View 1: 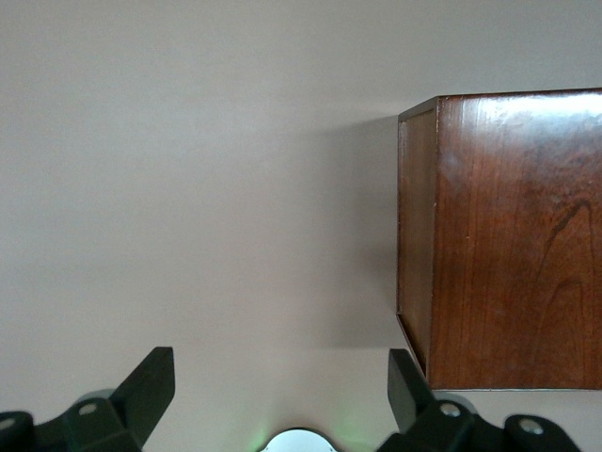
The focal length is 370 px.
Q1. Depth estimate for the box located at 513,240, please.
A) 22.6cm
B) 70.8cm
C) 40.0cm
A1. C

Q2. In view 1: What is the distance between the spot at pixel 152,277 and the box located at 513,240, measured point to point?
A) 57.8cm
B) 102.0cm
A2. A

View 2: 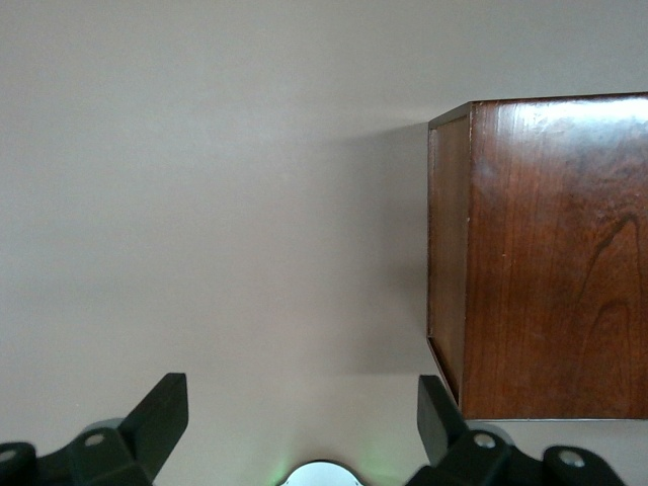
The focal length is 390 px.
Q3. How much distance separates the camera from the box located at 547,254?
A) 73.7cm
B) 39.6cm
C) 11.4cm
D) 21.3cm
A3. B

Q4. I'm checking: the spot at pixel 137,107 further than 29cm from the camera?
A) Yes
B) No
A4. A

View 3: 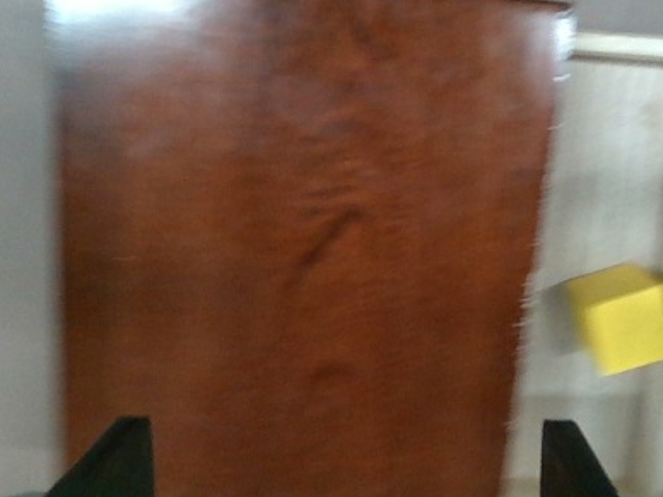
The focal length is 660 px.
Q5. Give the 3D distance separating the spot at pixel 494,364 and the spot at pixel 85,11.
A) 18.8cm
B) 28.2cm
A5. B

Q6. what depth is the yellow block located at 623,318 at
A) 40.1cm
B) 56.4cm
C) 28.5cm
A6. A

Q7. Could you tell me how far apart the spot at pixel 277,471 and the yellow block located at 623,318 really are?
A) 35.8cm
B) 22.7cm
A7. B

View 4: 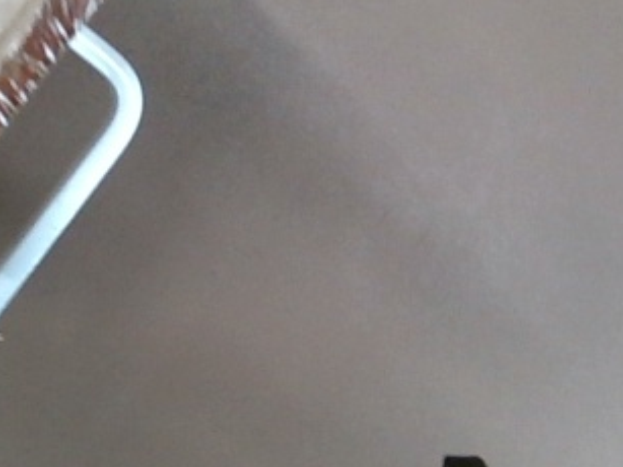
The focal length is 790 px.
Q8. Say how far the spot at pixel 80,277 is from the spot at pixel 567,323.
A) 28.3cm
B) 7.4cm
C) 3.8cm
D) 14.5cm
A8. A

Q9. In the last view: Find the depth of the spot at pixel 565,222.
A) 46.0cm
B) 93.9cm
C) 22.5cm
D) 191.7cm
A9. A

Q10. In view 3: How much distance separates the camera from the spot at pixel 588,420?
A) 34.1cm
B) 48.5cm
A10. B

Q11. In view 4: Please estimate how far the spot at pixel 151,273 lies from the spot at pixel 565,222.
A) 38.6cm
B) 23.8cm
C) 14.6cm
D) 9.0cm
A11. B

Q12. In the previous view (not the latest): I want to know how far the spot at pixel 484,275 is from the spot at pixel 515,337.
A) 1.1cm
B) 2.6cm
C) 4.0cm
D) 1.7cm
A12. C

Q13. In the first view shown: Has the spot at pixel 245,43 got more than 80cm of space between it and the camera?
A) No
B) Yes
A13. A

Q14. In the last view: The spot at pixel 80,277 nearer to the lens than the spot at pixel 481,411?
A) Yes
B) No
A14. A

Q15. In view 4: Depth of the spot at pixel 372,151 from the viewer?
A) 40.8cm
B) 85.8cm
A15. A

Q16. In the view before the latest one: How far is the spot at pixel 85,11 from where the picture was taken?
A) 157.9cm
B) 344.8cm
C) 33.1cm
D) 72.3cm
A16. C

